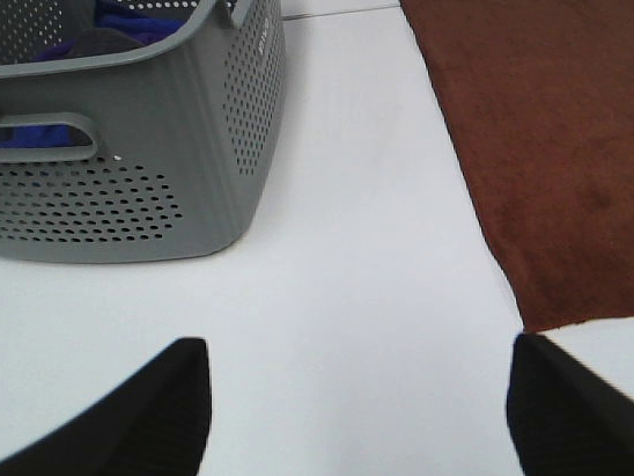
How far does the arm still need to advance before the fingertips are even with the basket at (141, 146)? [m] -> 0.235m.
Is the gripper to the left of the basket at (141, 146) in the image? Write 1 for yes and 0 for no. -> 0
